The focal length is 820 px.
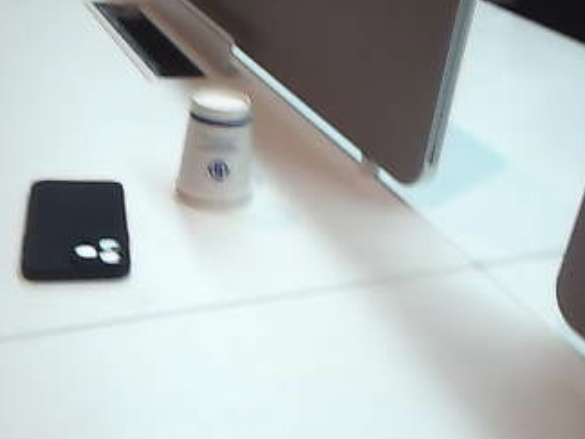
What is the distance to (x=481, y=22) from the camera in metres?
1.524

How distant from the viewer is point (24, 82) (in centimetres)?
99.2

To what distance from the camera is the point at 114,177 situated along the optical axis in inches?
31.16

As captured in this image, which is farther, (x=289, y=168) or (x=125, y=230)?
(x=289, y=168)

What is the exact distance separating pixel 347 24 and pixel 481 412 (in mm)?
455

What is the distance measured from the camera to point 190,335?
0.585 meters

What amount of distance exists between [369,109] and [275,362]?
35.0 centimetres

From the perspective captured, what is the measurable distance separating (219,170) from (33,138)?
0.759ft

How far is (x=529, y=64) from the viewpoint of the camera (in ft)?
4.343

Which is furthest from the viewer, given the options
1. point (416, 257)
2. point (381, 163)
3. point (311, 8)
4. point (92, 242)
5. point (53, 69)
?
point (53, 69)

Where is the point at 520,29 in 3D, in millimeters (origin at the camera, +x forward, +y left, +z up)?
(1520, -423, 351)

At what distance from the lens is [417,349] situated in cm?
59.7

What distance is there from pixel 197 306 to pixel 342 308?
0.112 m

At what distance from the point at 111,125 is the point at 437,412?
20.59 inches

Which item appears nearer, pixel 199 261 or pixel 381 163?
pixel 199 261

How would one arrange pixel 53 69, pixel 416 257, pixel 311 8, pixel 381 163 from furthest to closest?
1. pixel 53 69
2. pixel 311 8
3. pixel 381 163
4. pixel 416 257

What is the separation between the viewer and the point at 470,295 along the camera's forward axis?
672 mm

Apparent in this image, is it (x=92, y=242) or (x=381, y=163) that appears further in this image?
(x=381, y=163)

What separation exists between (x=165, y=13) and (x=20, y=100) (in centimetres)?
45.3

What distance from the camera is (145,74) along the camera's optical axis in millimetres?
1066

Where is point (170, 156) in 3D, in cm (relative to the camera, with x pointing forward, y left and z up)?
(85.3, 12.5, 6.5)

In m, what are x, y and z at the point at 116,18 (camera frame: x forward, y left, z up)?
(1.266, 0.265, 0.302)

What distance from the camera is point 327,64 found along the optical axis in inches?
35.30
